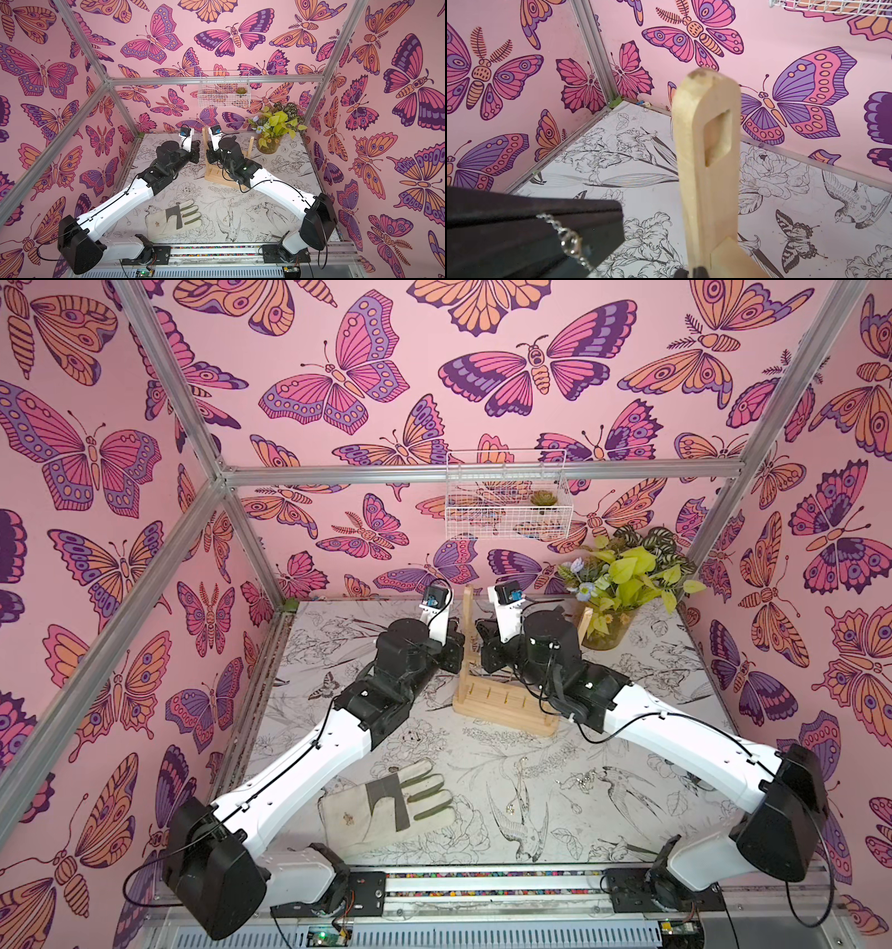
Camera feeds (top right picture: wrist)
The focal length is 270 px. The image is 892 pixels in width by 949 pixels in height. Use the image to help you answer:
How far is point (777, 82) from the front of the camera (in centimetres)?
48.9

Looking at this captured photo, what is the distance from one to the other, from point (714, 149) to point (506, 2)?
61.6cm

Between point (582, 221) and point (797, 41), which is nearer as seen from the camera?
point (582, 221)

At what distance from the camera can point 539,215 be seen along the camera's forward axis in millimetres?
96

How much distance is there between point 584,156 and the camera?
0.631 meters

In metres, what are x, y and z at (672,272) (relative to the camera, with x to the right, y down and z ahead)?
(0.007, 0.188, 0.418)

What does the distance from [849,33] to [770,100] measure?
0.174 metres

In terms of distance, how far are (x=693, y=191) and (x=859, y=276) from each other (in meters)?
0.392

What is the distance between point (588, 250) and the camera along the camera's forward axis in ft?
0.339

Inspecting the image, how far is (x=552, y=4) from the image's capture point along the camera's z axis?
0.623 meters

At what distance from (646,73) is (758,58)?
30.3cm

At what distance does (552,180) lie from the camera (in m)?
0.598

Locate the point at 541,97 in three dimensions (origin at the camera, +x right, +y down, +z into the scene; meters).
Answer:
(-0.303, -0.094, 0.668)

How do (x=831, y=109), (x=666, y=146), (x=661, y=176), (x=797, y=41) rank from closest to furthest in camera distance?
(x=797, y=41), (x=831, y=109), (x=661, y=176), (x=666, y=146)

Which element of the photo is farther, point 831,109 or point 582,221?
point 831,109

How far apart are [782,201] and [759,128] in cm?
16.6

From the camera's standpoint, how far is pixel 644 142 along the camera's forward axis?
24.84 inches

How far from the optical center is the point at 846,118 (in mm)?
450

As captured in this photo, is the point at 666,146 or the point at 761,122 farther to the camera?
the point at 666,146

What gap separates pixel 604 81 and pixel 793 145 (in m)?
0.525

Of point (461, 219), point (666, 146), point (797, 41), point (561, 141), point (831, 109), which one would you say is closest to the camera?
point (461, 219)

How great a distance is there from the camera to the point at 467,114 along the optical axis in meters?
0.560

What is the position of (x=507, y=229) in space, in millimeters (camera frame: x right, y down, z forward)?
(-49, 25, 87)
